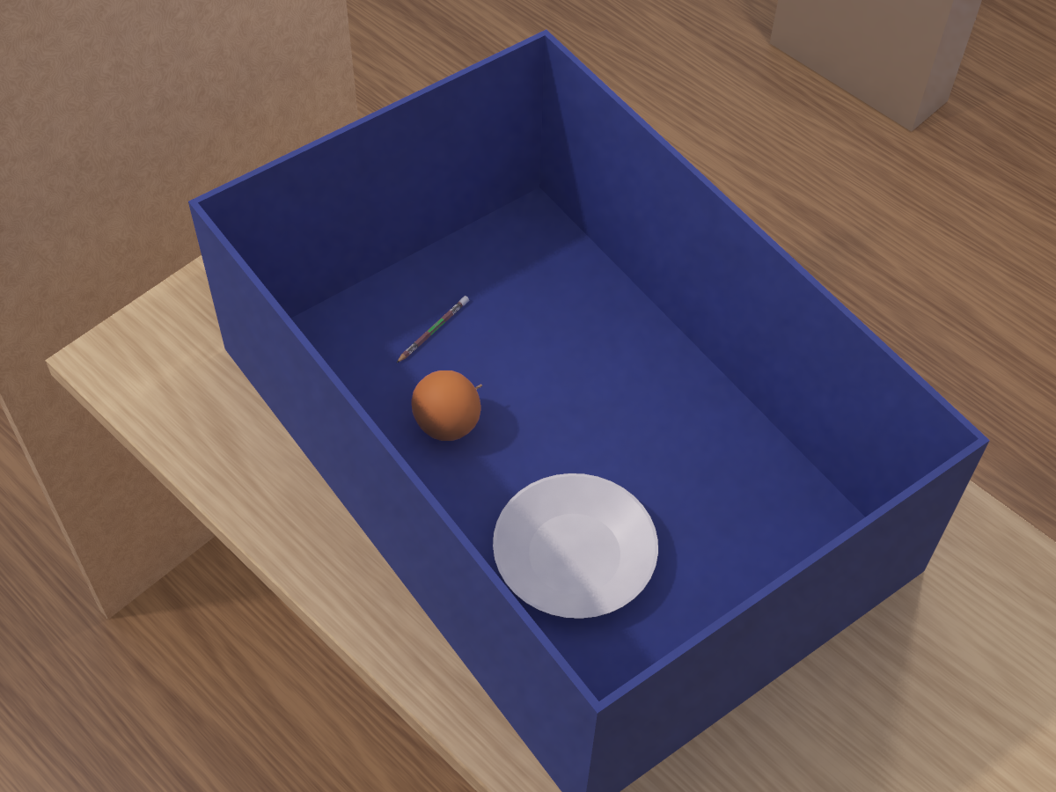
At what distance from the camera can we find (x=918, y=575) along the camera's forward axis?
1358 millimetres

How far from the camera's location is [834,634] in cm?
132.0

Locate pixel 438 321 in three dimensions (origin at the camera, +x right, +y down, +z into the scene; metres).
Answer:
(-0.092, -0.076, 1.509)

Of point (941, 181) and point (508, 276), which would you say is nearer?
point (508, 276)

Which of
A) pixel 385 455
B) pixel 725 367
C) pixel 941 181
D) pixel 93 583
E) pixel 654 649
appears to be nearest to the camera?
pixel 385 455

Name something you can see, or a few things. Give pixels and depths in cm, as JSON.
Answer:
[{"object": "plate", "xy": [575, 546], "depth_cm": 136.3}]

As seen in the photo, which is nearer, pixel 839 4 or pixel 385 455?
pixel 385 455

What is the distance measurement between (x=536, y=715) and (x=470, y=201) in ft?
1.993

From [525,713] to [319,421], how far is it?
1.040 ft

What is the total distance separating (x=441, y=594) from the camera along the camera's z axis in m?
1.248

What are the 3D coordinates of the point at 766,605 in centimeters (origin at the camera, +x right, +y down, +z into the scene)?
(18.1, 16.0, 111.7)

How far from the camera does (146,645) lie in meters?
2.184

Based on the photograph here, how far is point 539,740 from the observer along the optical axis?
1.215m

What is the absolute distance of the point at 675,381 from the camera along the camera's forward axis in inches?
58.23

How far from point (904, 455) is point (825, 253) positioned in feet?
4.652

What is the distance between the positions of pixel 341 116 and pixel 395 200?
0.448 meters

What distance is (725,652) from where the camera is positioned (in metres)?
1.138

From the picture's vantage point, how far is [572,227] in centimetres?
159.6
